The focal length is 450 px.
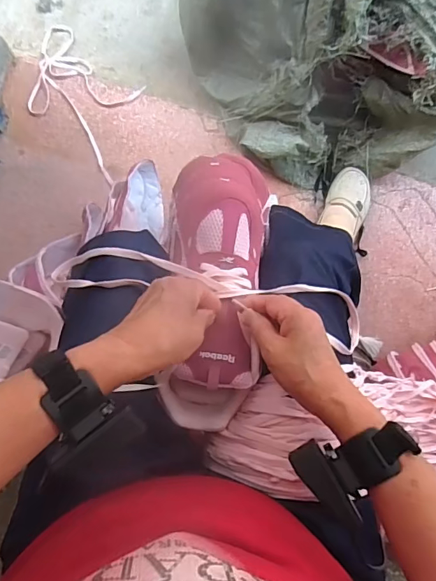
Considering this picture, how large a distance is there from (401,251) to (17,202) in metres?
0.81

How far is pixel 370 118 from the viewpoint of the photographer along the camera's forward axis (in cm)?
93.3

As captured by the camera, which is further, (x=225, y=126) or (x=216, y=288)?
(x=225, y=126)

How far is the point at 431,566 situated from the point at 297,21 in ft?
2.84

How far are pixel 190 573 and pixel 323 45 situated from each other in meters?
0.85

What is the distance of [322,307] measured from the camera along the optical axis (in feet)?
1.59

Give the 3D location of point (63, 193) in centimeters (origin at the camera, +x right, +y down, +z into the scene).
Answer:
(-32.5, -20.3, 94.9)

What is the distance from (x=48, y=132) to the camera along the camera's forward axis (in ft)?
3.20

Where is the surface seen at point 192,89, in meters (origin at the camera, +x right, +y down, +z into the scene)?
(-0.059, -0.461, 1.036)

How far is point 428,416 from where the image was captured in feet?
2.34

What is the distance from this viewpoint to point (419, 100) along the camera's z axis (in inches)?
31.46

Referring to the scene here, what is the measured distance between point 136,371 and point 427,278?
0.79 metres

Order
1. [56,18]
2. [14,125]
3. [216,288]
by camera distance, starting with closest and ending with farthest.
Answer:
[216,288] < [14,125] < [56,18]

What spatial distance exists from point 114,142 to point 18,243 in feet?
0.97

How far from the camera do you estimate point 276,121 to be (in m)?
0.92

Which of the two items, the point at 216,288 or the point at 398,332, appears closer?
the point at 216,288

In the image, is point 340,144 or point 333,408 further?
point 340,144

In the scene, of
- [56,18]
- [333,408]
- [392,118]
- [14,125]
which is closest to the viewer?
[333,408]

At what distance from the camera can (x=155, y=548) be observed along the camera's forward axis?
0.26 metres

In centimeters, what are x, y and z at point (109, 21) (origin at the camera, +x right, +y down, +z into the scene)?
(-26.4, -65.3, 109.9)

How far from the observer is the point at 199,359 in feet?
1.42

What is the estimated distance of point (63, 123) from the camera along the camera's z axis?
0.98 m

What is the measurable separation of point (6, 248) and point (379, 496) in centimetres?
85.6
